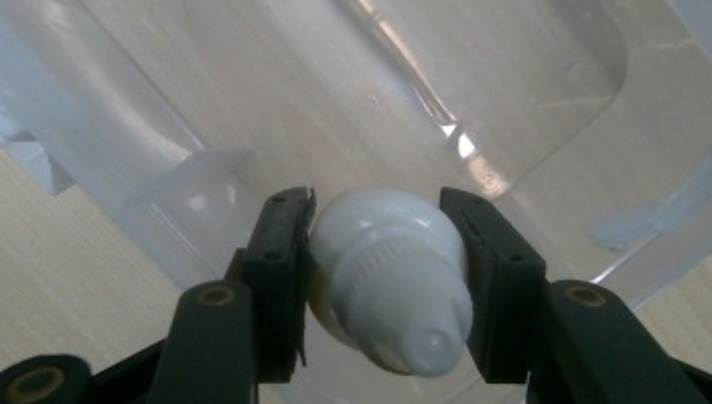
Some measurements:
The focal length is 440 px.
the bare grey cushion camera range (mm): No bare grey cushion in this image
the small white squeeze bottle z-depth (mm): 72
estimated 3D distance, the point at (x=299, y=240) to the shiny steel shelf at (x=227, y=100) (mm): Not in view
